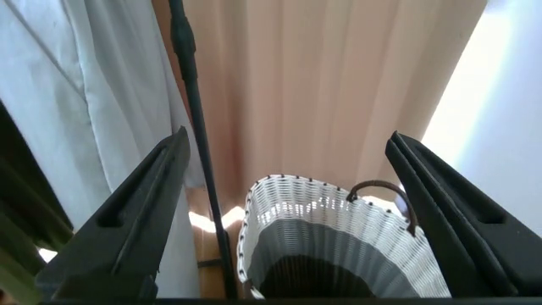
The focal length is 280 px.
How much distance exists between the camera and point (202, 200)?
102.9 cm

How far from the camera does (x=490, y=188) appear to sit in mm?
777

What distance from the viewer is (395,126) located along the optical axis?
0.949 metres

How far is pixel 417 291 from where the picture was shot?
588mm
